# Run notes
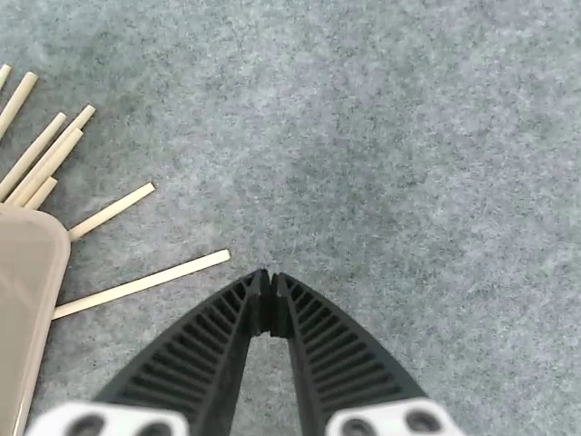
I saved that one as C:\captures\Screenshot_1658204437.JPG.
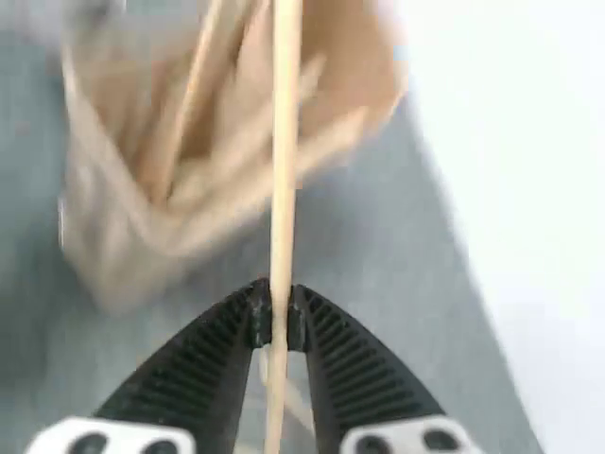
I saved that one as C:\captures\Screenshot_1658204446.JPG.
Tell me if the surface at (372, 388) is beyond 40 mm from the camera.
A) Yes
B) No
A) Yes

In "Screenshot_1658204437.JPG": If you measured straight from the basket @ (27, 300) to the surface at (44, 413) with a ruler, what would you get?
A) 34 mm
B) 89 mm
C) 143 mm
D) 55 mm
D) 55 mm

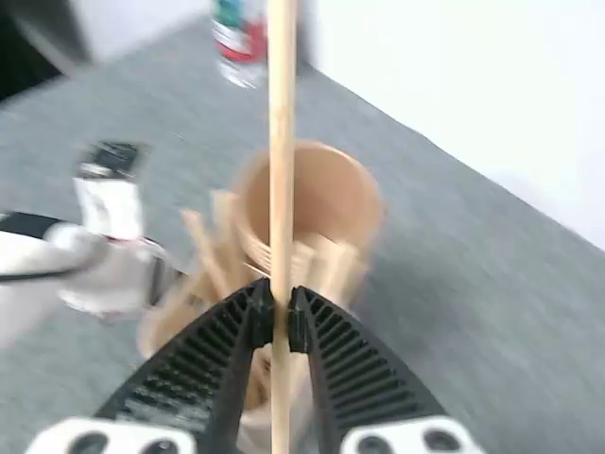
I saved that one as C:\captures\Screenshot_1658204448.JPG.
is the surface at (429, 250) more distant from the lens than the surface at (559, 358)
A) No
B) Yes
B) Yes

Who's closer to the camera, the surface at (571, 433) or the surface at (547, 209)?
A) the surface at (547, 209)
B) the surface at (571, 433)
B) the surface at (571, 433)

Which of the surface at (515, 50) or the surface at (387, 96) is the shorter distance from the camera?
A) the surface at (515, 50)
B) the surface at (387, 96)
A) the surface at (515, 50)

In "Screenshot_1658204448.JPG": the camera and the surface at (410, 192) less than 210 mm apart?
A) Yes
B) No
B) No

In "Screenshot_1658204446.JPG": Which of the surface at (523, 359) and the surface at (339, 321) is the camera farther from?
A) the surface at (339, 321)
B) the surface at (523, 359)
B) the surface at (523, 359)

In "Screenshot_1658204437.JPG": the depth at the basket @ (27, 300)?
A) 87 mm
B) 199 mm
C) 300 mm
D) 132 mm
B) 199 mm

